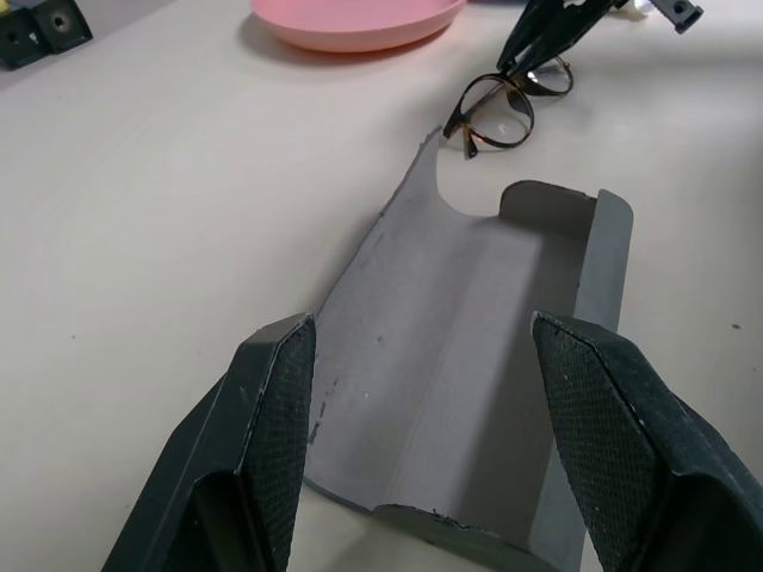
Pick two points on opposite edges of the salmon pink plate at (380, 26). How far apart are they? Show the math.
Physical span: about 13.5 cm
Endpoints: (268, 26), (445, 26)
Span in the image = 445 - 268 = 177 px
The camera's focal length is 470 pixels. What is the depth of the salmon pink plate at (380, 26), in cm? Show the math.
Depth = focal length * physical span / span in the image = 470 * 13.5 / 177 = 35.8 cm
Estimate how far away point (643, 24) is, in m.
0.355
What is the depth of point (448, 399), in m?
0.166
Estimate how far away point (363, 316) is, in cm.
18.9
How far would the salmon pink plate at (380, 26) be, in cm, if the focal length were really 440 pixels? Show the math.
Depth = focal length * physical span / span in the image = 440 * 13.5 / 177 = 33.6 cm
